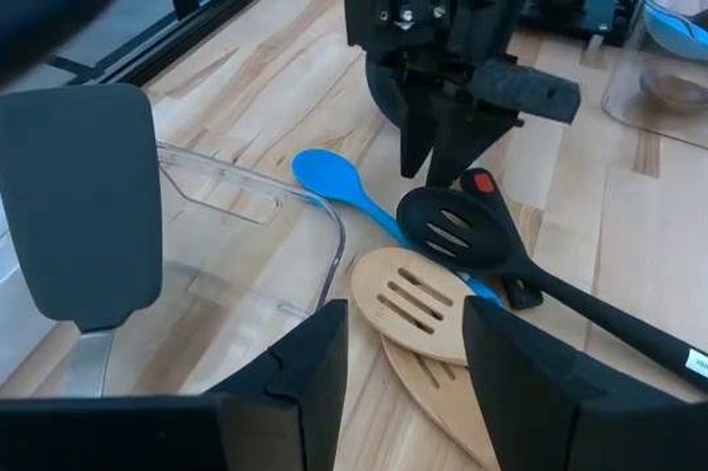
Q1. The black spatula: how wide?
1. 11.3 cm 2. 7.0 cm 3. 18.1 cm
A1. 2

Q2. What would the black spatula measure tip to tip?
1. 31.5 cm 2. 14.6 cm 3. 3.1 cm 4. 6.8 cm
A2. 2

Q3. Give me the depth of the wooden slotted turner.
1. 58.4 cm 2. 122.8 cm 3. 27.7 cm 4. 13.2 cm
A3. 3

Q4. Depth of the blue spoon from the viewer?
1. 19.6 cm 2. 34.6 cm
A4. 2

